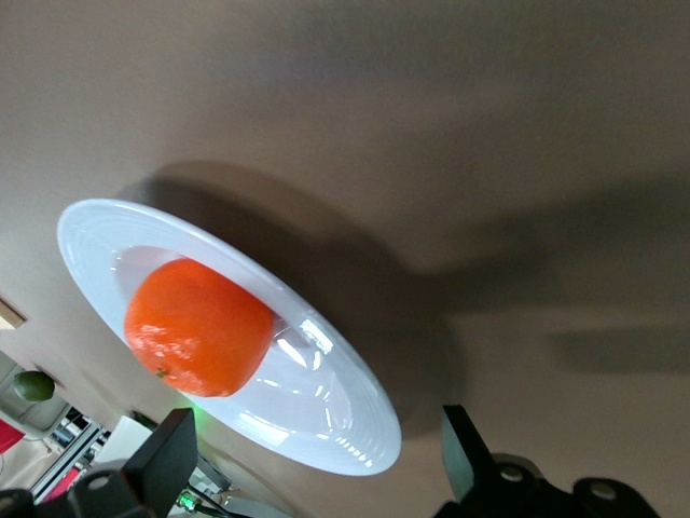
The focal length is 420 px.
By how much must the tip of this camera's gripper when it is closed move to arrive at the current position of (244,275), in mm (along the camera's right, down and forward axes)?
(-31, -54, 6)

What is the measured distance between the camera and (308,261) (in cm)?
19.5

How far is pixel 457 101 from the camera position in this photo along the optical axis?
115 mm

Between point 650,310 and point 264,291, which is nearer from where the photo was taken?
point 650,310

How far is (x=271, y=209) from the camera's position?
184 millimetres

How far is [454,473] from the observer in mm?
133

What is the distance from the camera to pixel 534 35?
0.096m

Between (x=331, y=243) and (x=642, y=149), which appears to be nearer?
(x=642, y=149)

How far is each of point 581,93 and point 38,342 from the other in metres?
0.874

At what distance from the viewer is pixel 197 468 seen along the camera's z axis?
2.351ft

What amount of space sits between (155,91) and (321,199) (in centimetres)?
8.2

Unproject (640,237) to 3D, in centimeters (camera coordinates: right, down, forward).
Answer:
(8.1, -0.6, 11.5)

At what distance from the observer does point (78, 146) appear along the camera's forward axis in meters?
0.225

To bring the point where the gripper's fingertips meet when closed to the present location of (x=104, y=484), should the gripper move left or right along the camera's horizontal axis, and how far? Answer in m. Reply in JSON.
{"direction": "left", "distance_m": 0.049}

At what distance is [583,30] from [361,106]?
0.061m

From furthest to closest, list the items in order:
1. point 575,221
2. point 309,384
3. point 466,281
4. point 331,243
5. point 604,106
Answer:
point 309,384 > point 331,243 > point 466,281 > point 575,221 > point 604,106

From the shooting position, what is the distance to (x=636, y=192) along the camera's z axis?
0.108 metres

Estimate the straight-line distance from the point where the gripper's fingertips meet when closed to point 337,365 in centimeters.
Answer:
2.4

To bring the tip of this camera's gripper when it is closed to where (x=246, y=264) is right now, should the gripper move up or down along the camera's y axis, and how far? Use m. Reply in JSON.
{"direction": "up", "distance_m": 0.058}

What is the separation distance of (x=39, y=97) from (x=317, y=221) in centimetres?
16.5

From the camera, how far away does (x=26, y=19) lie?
178 millimetres

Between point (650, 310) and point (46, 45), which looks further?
point (46, 45)

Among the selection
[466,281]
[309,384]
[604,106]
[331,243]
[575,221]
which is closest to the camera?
[604,106]

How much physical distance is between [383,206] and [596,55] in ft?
0.254

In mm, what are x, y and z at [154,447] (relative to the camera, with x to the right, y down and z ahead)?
(-56, 54, 120)

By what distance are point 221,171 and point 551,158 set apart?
5.17 inches

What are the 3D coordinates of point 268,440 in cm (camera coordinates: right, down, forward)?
(-5.7, 13.1, 30.3)
